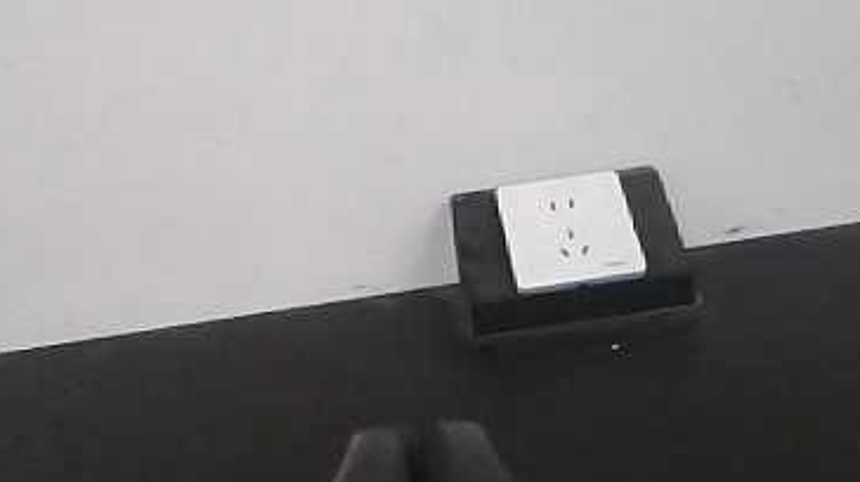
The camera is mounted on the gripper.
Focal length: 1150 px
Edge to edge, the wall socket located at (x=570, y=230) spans 8.5 cm.
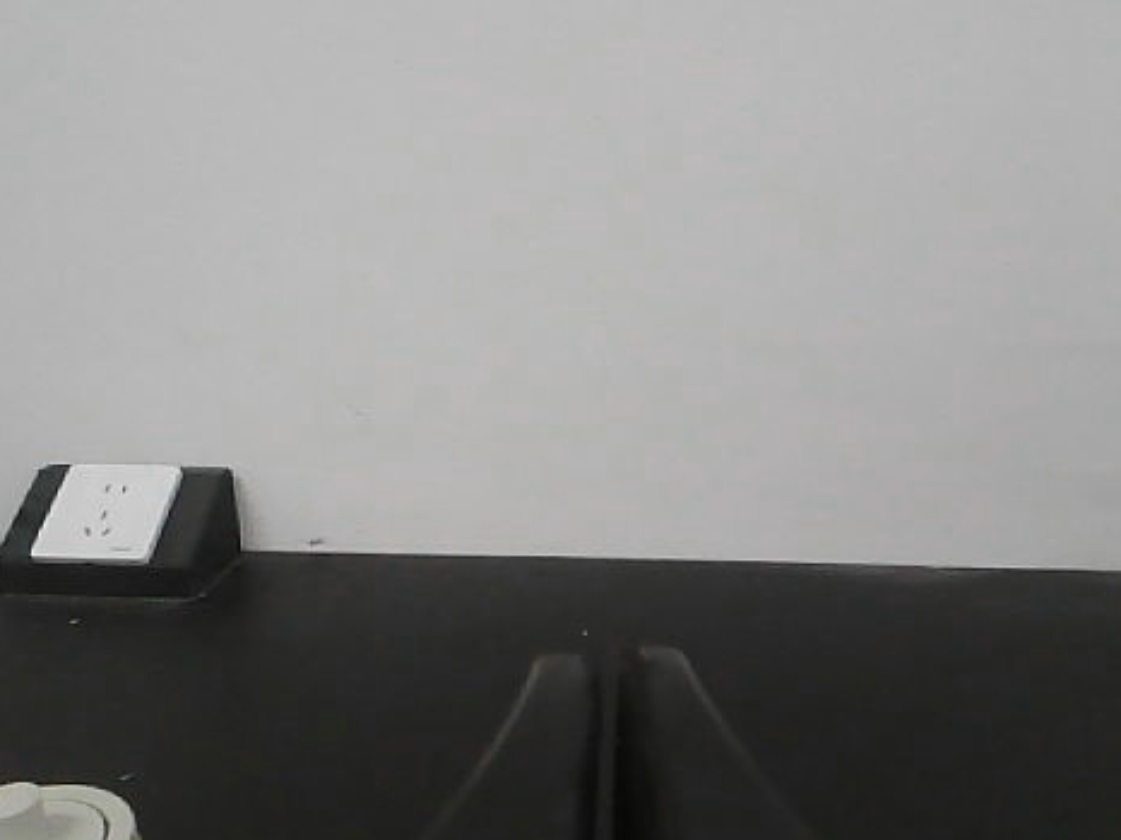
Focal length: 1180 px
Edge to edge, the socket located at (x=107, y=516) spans 8.8 cm.
